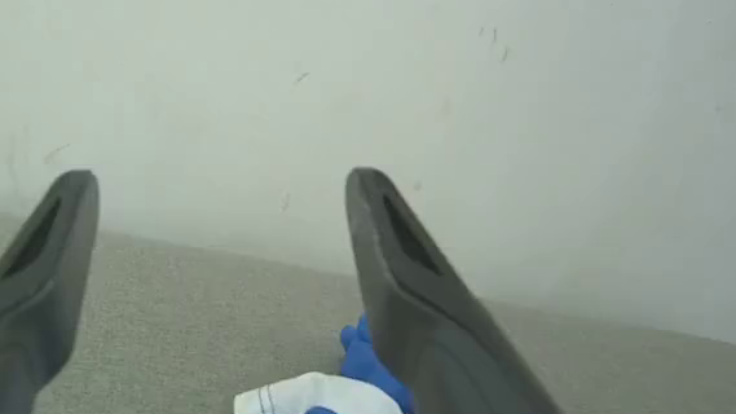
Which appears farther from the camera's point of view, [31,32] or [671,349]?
[671,349]

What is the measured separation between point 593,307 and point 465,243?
0.196 metres

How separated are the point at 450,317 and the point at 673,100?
0.681 metres

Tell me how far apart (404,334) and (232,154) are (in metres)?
0.524

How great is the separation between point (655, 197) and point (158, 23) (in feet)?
1.808

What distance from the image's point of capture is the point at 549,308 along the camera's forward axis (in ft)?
2.616

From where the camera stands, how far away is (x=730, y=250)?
81.9 cm

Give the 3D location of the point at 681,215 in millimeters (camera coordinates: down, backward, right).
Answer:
(5, -772, 333)

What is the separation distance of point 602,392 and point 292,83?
0.333m

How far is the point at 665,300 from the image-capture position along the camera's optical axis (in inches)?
33.01

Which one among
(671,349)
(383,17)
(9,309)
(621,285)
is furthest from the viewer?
(621,285)

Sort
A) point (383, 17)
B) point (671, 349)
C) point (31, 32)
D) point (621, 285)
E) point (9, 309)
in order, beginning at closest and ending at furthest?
point (9, 309), point (31, 32), point (383, 17), point (671, 349), point (621, 285)

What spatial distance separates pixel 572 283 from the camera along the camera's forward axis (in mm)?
786

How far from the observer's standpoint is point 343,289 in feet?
1.678

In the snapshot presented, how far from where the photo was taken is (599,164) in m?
0.705

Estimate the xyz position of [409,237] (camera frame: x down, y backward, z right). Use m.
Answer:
(0.004, -0.092, 0.005)

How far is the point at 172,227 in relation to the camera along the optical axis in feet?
2.012

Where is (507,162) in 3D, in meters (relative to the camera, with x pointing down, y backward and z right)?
(-0.046, -0.673, 0.135)

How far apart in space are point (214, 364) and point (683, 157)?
562mm

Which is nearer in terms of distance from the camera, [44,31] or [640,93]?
[44,31]

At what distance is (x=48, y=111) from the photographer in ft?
1.696

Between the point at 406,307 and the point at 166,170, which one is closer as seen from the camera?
the point at 406,307

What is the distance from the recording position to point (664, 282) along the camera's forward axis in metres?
0.821
